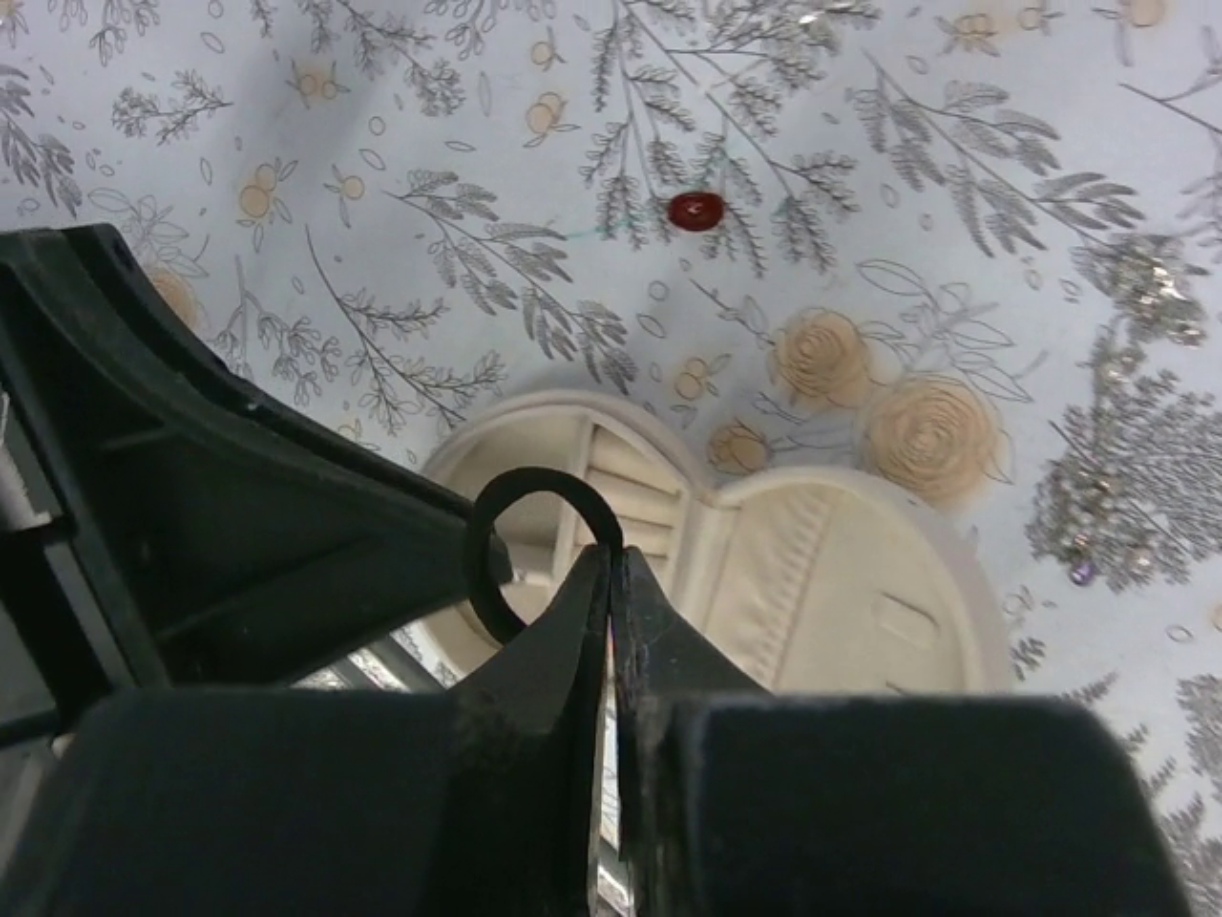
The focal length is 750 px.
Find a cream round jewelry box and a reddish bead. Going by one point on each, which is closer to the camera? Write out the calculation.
Cream round jewelry box: pixel (821, 574), depth: about 19.7 cm
Reddish bead: pixel (694, 211), depth: about 23.0 cm
Comparison: 19.7 < 23.0
Closer: cream round jewelry box
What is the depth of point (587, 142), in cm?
24.1
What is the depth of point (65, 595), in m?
0.139
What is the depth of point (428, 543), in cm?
17.9
